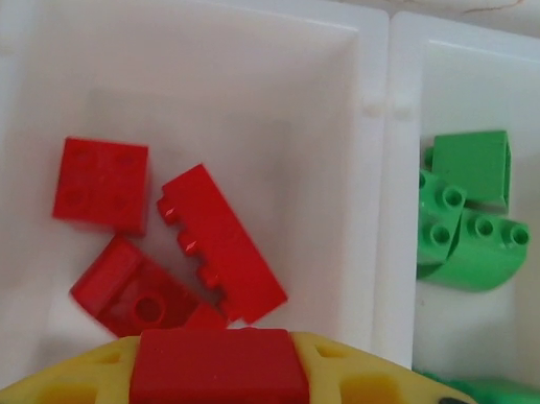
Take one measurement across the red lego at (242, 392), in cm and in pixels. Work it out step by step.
Actual size: about 2.8 cm
Edge pixels: (130, 392), (308, 392)
Size in the image = 308 - 130 = 178 px
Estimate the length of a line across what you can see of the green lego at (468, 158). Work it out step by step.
Actual size: about 3.2 cm
Edge pixels: (468, 133), (468, 202)
Size in the image = 202 - 133 = 69 px
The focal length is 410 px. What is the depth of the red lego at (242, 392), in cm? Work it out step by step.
Depth = focal length * actual size / size in the image = 410 * 2.8 / 178 = 6.4 cm
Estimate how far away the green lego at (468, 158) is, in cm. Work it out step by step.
Depth = focal length * actual size / size in the image = 410 * 3.2 / 69 = 19.0 cm
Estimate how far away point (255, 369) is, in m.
0.067
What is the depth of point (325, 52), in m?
0.140
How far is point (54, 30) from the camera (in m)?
0.139
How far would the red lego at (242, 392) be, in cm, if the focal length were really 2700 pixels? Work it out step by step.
Depth = focal length * actual size / size in the image = 2700 * 2.8 / 178 = 42.5 cm
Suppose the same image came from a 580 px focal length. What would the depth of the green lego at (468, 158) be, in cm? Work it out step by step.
Depth = focal length * actual size / size in the image = 580 * 3.2 / 69 = 26.9 cm
